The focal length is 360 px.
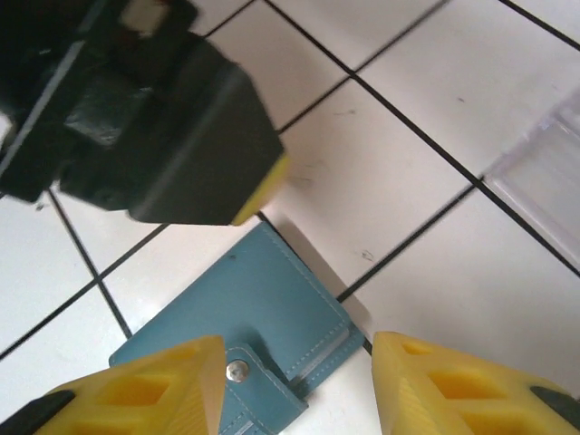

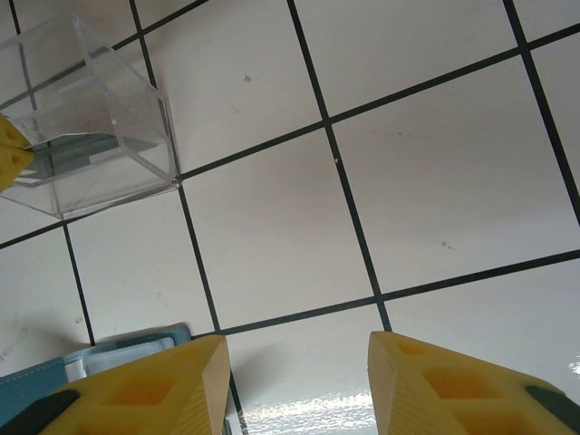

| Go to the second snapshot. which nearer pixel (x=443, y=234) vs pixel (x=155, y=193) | pixel (x=443, y=234) |
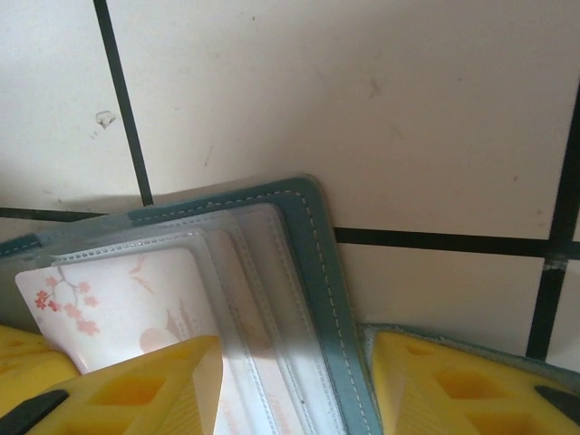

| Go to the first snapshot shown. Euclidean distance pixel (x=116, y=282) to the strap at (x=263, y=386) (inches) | 4.4 |
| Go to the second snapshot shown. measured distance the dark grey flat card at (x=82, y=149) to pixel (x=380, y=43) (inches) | 7.4 |
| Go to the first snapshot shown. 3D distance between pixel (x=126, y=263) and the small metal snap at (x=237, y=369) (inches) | 3.9 |
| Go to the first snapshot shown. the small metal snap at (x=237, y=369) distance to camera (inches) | 6.4 |
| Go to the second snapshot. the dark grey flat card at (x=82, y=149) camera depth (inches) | 8.8 |
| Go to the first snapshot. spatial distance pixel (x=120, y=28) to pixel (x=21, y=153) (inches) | 1.4 |
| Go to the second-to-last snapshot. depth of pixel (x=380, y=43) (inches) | 7.4 |
